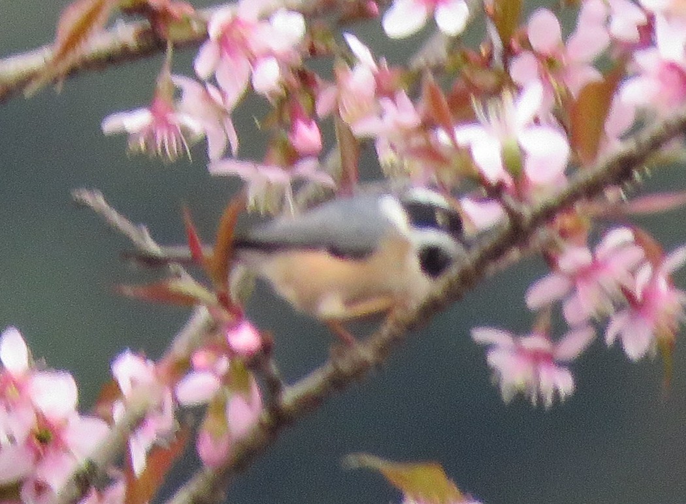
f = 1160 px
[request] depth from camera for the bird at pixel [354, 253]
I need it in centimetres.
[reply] 37.5 cm
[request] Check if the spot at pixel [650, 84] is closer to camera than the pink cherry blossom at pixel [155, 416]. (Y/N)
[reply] Y
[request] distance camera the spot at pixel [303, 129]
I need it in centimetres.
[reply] 33.7 cm
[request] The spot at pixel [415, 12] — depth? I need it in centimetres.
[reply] 31.5 cm
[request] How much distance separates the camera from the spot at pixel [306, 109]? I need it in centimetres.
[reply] 34.1 cm
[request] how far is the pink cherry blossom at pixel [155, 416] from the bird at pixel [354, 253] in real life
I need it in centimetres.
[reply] 8.3 cm
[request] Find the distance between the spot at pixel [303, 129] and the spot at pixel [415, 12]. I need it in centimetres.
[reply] 4.8 cm
